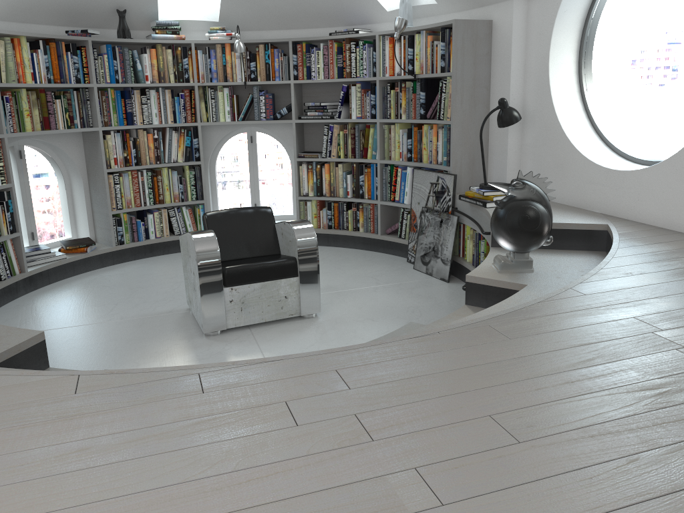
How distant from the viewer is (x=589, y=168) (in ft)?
13.2

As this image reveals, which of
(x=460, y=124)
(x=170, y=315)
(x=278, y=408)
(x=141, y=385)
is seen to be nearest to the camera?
(x=278, y=408)

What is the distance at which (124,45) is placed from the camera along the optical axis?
5652 mm

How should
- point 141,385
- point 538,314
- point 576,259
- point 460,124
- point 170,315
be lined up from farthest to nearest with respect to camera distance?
1. point 460,124
2. point 170,315
3. point 576,259
4. point 538,314
5. point 141,385

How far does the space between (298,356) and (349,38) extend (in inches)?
169

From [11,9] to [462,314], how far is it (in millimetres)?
4326

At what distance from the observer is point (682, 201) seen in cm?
335

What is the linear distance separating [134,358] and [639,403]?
2860 mm

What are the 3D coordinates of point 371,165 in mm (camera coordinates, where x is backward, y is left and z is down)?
(-5687, -286, -705)

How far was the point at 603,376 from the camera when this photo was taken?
170cm

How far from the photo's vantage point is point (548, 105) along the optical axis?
436 centimetres

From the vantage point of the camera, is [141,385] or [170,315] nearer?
[141,385]

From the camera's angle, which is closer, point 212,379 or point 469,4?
point 212,379

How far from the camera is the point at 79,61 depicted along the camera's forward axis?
17.0ft

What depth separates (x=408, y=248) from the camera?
5.41 m

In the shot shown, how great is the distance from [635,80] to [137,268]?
30.2 m

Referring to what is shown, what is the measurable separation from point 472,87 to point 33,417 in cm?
406

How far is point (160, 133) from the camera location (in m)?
5.74

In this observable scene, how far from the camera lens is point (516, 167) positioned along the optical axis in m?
4.73

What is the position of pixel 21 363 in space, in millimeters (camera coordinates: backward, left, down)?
(-2503, 1357, 528)

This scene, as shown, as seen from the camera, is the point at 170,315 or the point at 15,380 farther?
the point at 170,315

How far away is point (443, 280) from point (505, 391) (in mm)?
3249

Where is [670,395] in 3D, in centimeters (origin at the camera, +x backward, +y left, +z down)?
(-159, -88, 42)
